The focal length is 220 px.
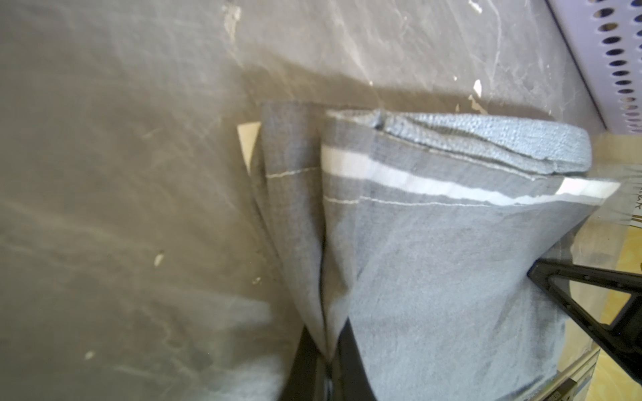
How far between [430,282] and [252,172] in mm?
99

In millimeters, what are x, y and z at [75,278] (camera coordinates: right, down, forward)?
(-66, 21, 60)

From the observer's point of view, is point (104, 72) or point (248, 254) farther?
point (248, 254)

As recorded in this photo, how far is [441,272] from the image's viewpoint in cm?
11.5

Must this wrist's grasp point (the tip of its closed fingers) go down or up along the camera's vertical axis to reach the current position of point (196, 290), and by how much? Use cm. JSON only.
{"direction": "up", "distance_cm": 2.1}

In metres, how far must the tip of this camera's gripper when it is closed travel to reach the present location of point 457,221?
0.079

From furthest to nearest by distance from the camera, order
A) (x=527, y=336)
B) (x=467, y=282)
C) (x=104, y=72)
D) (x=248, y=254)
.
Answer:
(x=527, y=336), (x=467, y=282), (x=248, y=254), (x=104, y=72)

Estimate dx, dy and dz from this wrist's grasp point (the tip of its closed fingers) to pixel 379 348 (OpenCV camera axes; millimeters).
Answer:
(27, 20, 14)

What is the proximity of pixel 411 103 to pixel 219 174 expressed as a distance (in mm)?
88

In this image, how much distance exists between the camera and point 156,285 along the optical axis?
0.225 ft

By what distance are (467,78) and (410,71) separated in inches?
1.88

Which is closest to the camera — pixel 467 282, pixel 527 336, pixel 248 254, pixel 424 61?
pixel 248 254

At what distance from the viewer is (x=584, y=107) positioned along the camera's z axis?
8.60 inches

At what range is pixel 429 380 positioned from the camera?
12.7 cm

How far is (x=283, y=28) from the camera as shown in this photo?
0.245 feet

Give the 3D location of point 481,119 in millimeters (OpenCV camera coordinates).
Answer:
(81, -36, 115)

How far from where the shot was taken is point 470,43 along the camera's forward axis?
0.122m

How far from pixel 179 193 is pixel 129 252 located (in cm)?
2.0

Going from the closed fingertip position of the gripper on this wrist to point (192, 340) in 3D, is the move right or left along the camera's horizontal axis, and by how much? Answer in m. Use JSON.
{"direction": "left", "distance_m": 0.045}

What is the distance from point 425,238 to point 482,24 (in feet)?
0.385

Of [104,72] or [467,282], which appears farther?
[467,282]

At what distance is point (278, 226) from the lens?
0.080m

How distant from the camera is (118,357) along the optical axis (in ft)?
0.219

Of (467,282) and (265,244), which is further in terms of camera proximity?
(467,282)

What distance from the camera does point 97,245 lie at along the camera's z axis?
61 mm

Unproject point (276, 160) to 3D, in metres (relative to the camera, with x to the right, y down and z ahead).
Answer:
(-0.016, -0.011, 0.076)

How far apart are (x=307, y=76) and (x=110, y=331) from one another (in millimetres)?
97
